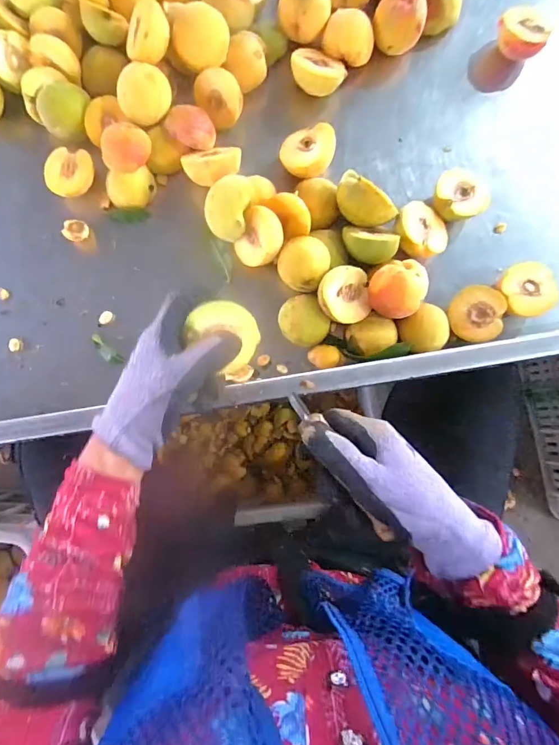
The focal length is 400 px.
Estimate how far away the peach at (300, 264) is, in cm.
42.4
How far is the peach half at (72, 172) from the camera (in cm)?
46.7
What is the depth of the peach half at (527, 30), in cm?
46.2
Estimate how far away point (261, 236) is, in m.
0.421
